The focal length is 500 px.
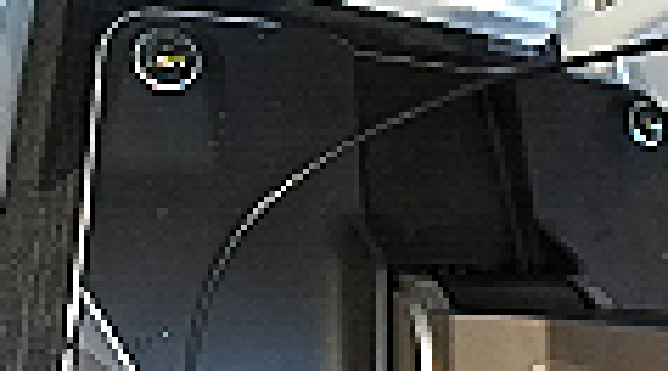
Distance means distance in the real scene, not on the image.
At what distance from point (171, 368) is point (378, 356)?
0.155 meters

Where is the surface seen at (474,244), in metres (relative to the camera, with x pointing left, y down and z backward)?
(-0.143, 0.060, -0.506)

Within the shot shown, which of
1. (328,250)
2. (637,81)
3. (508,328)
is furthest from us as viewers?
(637,81)

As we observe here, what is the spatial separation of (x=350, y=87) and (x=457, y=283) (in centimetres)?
21.7

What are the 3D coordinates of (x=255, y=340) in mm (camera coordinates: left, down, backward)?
(61, 120, -386)

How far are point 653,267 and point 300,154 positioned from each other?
1.359ft

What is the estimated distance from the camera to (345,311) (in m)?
0.409

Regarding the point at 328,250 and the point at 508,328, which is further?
the point at 328,250

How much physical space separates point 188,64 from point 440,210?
274 millimetres

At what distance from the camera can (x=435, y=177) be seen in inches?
20.71

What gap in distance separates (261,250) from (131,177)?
115 mm

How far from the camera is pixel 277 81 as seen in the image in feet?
1.534

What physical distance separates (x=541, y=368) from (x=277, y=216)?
0.239 meters

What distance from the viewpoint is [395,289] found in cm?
38.9

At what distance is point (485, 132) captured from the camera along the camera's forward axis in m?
0.574

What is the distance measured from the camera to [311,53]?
1.604 feet

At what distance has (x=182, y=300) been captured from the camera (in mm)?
380

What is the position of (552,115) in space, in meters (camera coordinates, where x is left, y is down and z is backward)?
(-0.247, -0.079, -0.566)

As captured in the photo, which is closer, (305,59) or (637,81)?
(305,59)

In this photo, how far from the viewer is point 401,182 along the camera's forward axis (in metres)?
0.509

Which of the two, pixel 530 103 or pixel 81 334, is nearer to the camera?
pixel 81 334

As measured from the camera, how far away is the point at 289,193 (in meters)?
0.435

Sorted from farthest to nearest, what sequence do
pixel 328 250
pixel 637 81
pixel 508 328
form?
pixel 637 81
pixel 328 250
pixel 508 328
